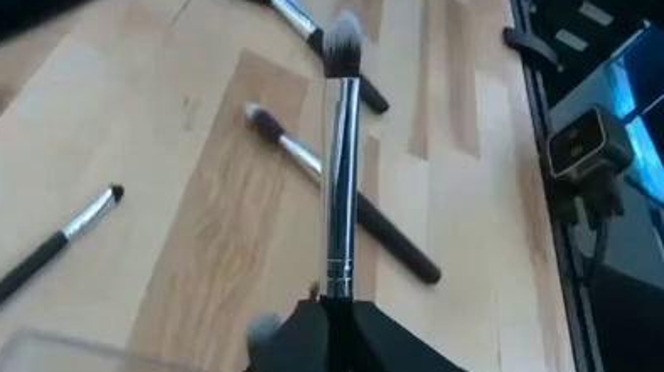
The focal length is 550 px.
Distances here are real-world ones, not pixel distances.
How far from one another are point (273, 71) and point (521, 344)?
0.702 feet

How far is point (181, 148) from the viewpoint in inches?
10.68

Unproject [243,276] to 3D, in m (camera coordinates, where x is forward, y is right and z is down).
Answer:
(0.242, -0.040, 0.041)

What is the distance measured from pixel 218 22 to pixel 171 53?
5.0 centimetres

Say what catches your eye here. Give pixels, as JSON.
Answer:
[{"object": "makeup brush", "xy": [339, 162]}]

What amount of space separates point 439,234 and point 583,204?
125 millimetres

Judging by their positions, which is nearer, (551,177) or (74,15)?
(74,15)

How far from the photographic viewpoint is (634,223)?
2.277m

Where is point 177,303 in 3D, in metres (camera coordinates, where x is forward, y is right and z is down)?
(0.219, -0.064, 0.049)

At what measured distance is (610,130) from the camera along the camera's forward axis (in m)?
0.380

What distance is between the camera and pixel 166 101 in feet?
0.939

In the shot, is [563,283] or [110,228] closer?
[110,228]

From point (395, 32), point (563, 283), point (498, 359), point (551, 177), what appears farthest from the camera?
point (395, 32)

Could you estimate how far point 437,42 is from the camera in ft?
1.517

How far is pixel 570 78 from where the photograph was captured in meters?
0.820

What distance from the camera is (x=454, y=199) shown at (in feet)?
1.138

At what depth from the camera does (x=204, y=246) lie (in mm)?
242

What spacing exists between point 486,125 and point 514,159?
1.30 inches
